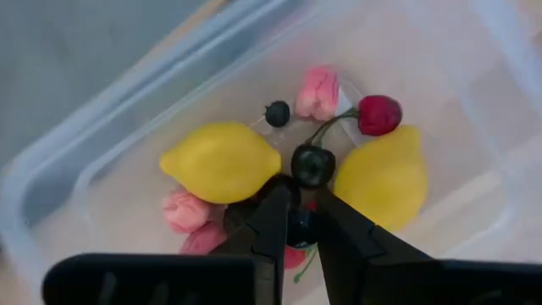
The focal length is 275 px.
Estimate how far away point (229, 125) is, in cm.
15.4
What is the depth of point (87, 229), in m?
0.19
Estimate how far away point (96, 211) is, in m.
0.19
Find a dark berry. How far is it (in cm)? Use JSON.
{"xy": [312, 165], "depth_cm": 15.3}
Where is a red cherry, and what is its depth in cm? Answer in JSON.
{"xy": [378, 114], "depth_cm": 14.8}
